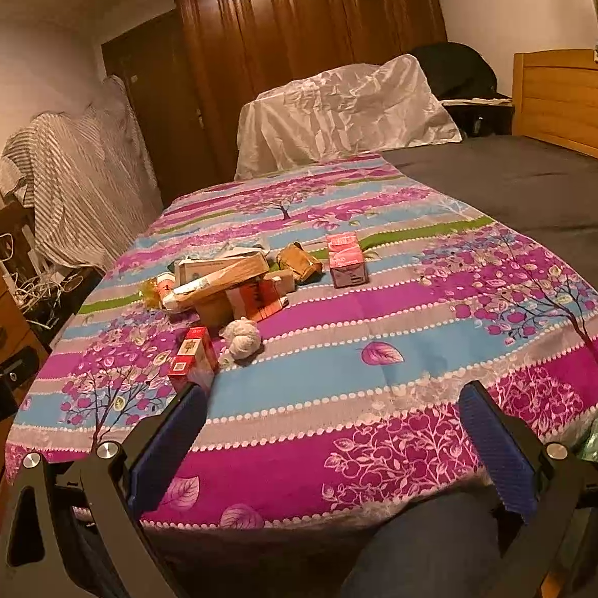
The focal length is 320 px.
**Point to a grey sheet.**
(563, 191)

**depth of the red box at (192, 358)
Measure in centimetres.**
About 31 cm.

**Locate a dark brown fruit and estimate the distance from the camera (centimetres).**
I can't answer that: there isn't a dark brown fruit in the photo.

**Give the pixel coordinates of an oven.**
No oven in view, so I can't say.

**Point to the crumpled white tissue ball, then give the depth in centimetres.**
(242, 337), 38 cm

**Point to a pink carton.**
(347, 259)

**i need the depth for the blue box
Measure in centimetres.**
I can't find the blue box in this picture.

